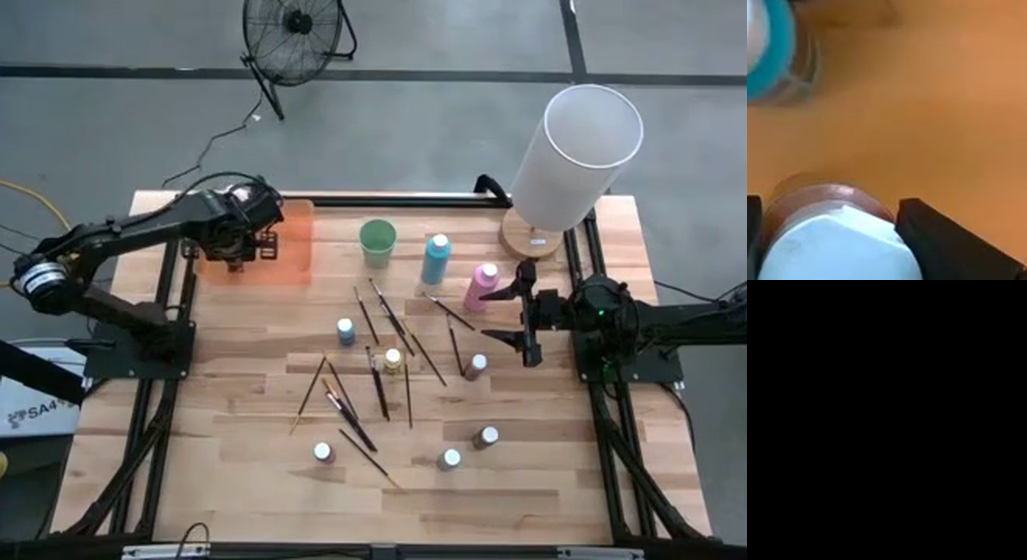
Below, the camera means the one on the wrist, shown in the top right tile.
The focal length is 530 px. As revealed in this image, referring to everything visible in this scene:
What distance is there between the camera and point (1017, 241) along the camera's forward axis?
19.7cm

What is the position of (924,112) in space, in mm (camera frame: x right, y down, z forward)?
(12, -10, 194)

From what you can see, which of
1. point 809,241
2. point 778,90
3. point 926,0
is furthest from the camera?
point 926,0

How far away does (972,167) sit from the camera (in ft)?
0.64

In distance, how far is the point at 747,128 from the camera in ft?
0.63

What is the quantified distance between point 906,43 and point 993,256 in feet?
0.40

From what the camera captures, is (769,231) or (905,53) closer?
(769,231)

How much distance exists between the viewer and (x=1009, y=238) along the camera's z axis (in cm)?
19.7

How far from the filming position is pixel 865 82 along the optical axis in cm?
19.3

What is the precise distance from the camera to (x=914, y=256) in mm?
87

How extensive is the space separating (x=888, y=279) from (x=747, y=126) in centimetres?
12.3

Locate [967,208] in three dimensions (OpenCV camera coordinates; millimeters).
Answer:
(27, 24, 196)

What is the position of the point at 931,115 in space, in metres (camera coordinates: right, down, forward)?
(0.015, -0.009, 0.194)

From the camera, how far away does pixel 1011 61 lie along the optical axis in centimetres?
19.3

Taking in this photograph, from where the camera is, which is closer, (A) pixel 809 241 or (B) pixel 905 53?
(A) pixel 809 241

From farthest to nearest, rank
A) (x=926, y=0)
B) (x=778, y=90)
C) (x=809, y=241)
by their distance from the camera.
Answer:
(x=926, y=0) → (x=778, y=90) → (x=809, y=241)

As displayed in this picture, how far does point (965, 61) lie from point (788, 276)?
0.422 ft

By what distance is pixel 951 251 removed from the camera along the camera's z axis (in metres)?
0.08

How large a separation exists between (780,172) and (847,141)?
0.090ft

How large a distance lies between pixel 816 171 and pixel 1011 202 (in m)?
0.07

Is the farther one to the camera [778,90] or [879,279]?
[778,90]

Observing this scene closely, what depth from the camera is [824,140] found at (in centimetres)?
19.4
